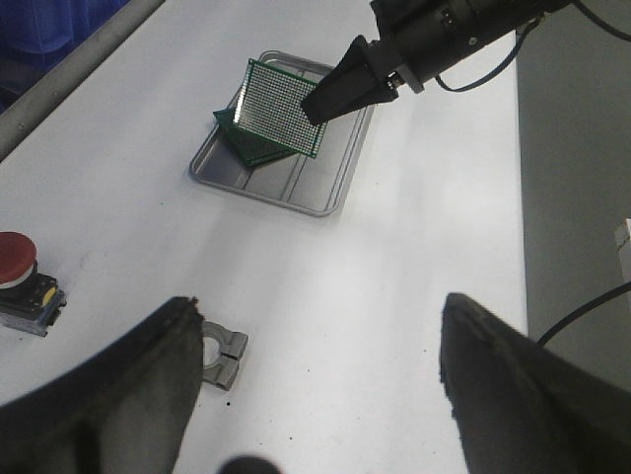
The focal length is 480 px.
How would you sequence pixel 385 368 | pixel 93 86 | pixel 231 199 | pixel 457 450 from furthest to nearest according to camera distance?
pixel 93 86
pixel 231 199
pixel 385 368
pixel 457 450

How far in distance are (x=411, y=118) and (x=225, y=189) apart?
24.4cm

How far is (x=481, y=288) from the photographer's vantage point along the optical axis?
0.42 m

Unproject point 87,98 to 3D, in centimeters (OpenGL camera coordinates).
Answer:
(-24.2, 12.3, -51.5)

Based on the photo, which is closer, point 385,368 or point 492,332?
point 492,332

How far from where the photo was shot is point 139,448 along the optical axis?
8.4cm

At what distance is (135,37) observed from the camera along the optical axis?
1.958 feet

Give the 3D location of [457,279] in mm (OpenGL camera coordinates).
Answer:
(125, -57, -428)

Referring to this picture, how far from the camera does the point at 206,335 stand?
35.9cm

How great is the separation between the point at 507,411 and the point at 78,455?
0.07 meters

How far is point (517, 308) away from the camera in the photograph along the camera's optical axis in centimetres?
41.5

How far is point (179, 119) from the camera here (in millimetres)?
513

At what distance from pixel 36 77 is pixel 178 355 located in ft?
1.55

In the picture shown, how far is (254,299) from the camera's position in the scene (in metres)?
0.39

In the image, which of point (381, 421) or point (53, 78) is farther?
point (53, 78)

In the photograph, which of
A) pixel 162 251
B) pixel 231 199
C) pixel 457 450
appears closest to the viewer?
pixel 457 450

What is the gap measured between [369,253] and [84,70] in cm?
37.1

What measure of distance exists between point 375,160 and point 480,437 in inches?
17.05

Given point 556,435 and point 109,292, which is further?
point 109,292

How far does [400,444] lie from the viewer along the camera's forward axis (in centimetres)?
33.3

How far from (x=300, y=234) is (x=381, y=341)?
0.12 meters

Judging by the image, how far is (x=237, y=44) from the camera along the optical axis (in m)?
0.62

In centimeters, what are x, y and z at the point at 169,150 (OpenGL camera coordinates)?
(-14.7, 6.4, -48.3)
